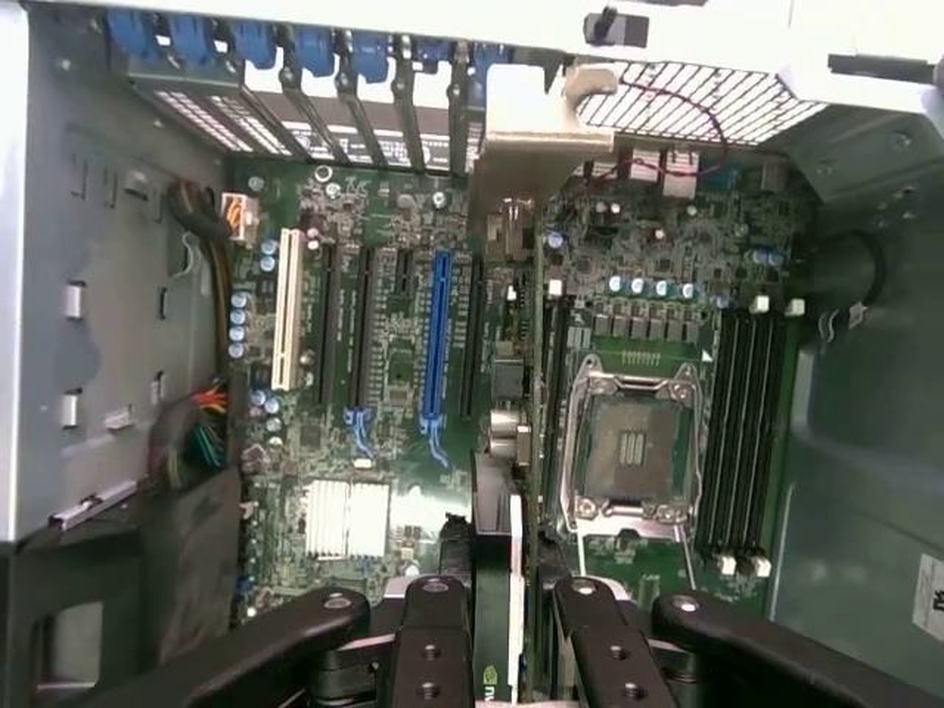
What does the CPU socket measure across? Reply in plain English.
Something like 7.3 cm.
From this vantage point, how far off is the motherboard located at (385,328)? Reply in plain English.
Roughly 32.4 cm from the viewpoint.
